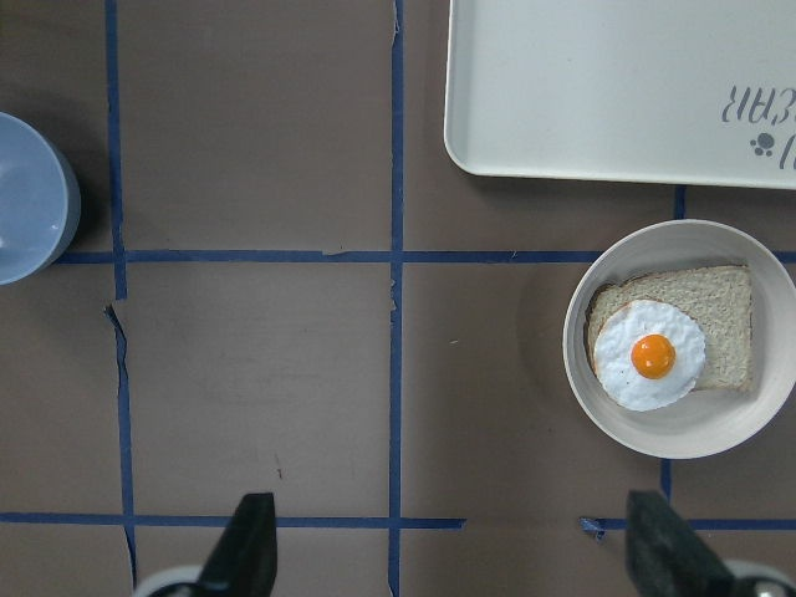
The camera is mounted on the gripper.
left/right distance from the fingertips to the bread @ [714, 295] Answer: right by 247 millimeters
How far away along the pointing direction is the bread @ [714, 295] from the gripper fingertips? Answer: 321 millimeters
